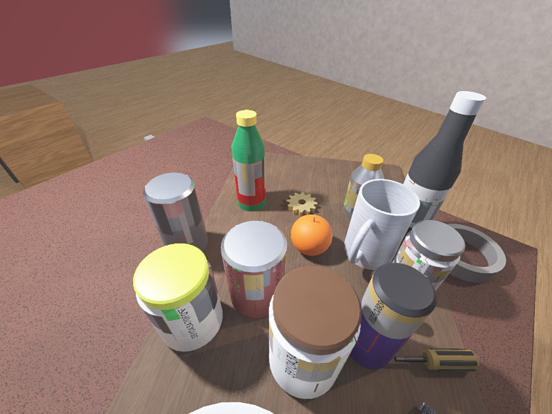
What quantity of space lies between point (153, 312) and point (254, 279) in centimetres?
10.0

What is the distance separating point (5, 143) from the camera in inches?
58.05

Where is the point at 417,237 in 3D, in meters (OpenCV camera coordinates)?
(0.170, 0.036, 0.314)

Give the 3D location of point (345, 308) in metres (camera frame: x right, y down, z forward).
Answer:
(0.056, 0.082, 0.212)

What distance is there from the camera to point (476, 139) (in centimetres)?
227.7

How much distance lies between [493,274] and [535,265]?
102mm

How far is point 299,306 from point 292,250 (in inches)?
8.30

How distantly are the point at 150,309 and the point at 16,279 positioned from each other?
0.286 m

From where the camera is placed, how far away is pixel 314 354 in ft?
0.647

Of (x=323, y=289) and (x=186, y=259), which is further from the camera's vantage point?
(x=186, y=259)

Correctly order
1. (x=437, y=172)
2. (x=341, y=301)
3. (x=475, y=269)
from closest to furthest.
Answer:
(x=341, y=301)
(x=437, y=172)
(x=475, y=269)

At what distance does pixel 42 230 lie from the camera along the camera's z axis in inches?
17.63

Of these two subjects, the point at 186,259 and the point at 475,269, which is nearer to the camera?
the point at 186,259

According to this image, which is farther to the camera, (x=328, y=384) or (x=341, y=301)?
(x=328, y=384)

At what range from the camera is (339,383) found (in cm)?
28.7

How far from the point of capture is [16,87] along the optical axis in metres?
1.762

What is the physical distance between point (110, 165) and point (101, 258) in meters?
0.280

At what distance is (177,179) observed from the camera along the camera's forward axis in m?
0.357

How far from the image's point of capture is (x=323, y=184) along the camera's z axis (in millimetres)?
556

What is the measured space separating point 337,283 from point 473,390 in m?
0.215

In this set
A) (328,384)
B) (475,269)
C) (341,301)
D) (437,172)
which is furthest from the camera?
(475,269)

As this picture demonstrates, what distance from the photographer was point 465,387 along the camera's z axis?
0.286 metres

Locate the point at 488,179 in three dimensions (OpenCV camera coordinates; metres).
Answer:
(1.490, -0.196, 1.838)
